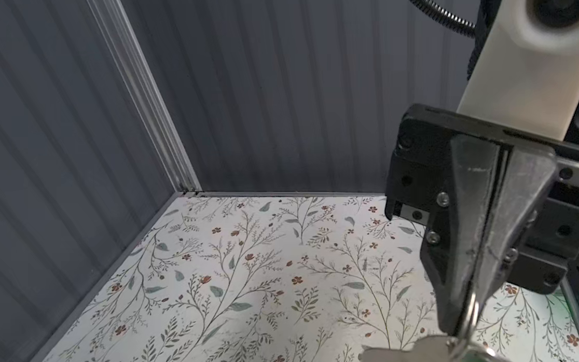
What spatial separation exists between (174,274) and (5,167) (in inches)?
9.75

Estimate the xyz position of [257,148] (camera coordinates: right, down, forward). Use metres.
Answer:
(-0.060, -0.059, 0.789)

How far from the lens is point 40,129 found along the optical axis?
60.8cm

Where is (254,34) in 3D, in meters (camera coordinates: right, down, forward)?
(-0.050, -0.230, 0.665)

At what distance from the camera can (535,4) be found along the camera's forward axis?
0.387 feet

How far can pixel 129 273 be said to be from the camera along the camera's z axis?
2.097ft

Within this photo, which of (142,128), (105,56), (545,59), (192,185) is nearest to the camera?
(545,59)

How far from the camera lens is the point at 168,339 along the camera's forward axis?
1.647 ft

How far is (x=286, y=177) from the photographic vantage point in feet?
2.640

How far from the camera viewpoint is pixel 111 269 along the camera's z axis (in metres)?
0.678

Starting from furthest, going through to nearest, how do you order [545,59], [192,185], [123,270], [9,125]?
[192,185] → [123,270] → [9,125] → [545,59]

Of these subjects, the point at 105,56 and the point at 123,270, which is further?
the point at 105,56

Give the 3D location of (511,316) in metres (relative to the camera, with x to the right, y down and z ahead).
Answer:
(0.288, 0.163, 0.391)

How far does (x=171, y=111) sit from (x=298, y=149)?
0.872 feet

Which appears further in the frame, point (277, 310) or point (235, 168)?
point (235, 168)

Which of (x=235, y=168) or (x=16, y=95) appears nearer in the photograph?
(x=16, y=95)

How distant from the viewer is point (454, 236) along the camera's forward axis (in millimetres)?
121

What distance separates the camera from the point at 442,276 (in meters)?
0.139

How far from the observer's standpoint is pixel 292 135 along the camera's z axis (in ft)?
2.445

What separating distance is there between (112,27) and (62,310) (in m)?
0.452

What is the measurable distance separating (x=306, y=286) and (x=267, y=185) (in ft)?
1.136

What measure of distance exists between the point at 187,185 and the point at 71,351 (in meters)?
0.417

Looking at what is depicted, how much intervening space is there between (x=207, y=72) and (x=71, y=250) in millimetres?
366
